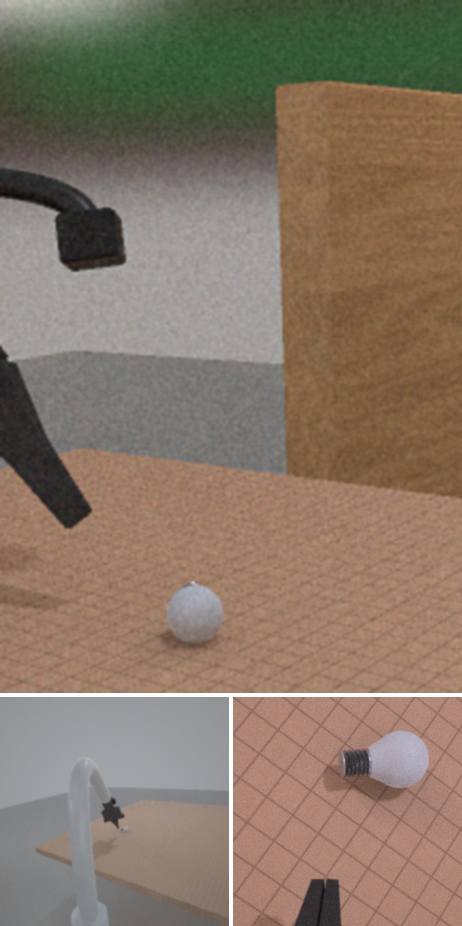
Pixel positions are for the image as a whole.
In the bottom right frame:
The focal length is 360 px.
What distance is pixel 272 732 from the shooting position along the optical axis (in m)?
0.164

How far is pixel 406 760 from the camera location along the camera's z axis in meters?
0.147

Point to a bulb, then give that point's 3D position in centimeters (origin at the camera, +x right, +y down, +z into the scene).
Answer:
(388, 760), at (1.7, -2.1, 14.9)

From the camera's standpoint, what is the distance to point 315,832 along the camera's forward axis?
161 millimetres

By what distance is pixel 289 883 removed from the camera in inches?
6.15

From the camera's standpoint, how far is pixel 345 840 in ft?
0.535
